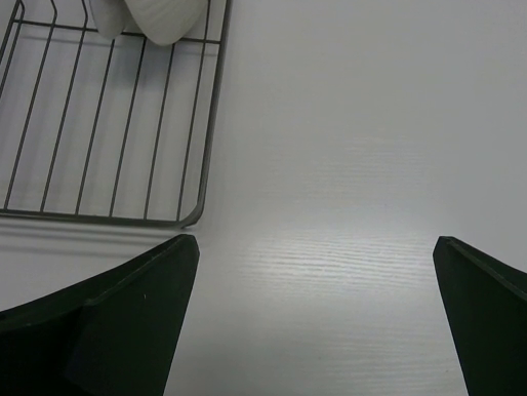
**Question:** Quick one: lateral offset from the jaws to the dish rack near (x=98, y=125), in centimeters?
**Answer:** I'd say 21.2 cm left.

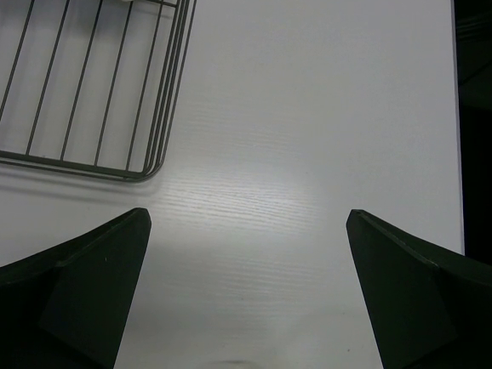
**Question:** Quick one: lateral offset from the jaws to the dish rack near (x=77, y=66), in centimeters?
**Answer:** I'd say 17.6 cm left.

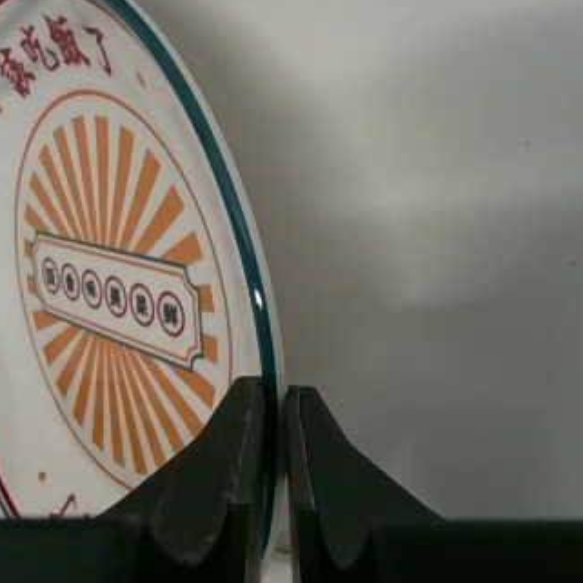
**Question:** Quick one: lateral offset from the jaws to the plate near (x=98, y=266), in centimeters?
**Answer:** I'd say 5.2 cm left.

